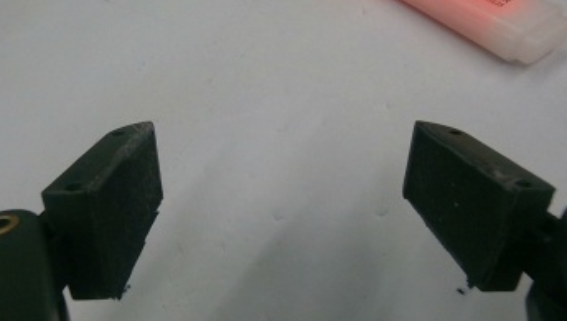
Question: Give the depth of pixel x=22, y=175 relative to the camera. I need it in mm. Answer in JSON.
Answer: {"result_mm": 168}

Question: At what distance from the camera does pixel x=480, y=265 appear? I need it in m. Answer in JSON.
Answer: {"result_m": 0.079}

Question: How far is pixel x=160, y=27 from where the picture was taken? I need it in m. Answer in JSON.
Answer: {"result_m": 0.211}

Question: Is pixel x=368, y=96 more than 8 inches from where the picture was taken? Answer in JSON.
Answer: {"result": false}

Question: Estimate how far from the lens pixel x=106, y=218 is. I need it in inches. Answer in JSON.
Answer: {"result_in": 2.9}

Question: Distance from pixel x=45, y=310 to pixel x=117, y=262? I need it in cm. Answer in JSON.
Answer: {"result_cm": 2.7}

